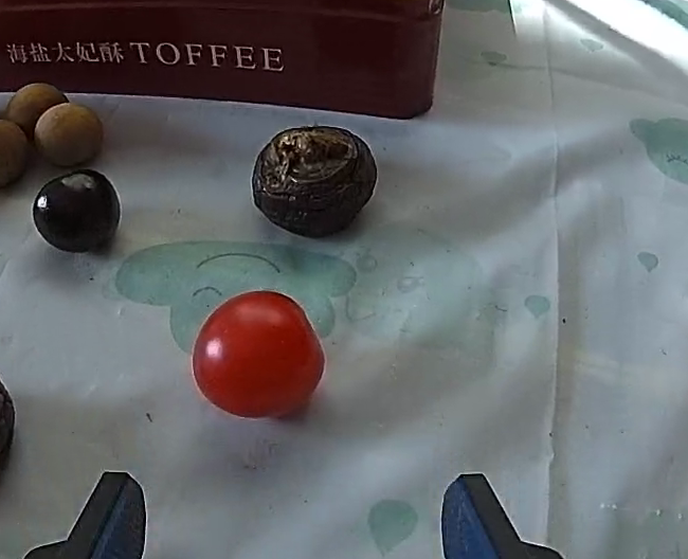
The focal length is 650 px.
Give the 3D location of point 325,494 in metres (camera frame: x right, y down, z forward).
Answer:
(-0.004, 0.051, 0.149)

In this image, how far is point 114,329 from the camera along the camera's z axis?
6.97 inches

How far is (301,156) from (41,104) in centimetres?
10.6

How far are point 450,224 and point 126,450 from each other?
0.119m

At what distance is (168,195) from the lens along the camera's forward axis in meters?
0.212

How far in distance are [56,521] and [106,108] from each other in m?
0.167

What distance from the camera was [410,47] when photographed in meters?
0.217

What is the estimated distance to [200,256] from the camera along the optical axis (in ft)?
0.641

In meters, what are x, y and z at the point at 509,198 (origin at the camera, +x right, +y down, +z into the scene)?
(0.056, -0.028, 0.215)

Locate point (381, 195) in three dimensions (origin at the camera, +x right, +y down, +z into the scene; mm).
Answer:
(13, -28, 214)

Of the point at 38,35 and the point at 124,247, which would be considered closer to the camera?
the point at 124,247

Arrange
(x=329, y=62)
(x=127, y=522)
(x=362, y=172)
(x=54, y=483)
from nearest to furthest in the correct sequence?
(x=127, y=522)
(x=54, y=483)
(x=362, y=172)
(x=329, y=62)

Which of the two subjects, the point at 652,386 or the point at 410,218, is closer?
the point at 652,386

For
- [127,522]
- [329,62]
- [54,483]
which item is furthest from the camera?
[329,62]

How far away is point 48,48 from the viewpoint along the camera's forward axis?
235 mm

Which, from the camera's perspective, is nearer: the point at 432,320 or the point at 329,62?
the point at 432,320

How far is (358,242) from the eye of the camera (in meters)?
0.200

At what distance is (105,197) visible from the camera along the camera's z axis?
0.619 feet

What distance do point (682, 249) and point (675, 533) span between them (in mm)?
102

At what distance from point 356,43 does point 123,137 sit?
9.3 centimetres

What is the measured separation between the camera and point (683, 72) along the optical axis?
28.2 cm

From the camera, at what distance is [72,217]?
18.4cm

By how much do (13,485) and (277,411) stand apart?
0.237ft
